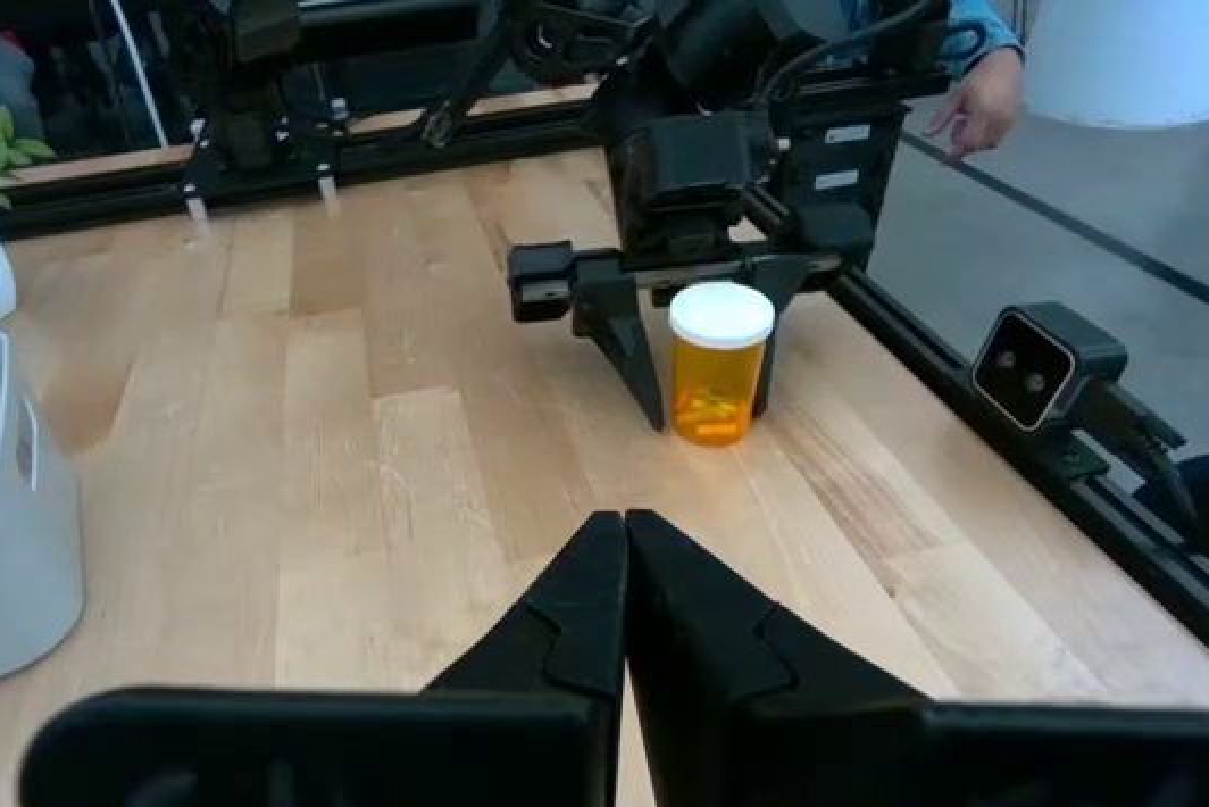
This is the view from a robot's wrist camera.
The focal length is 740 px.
- To pick up the bottle, how wide is it across? No need to be exact.
- 4cm.
- Need to know how long the bottle is before moving on. No need to be exact.
- 8cm.
- Range to the basket? No need to be exact.
- 26cm.
- How far is the bottle from where the picture was taken? No need to be exact.
- 32cm.
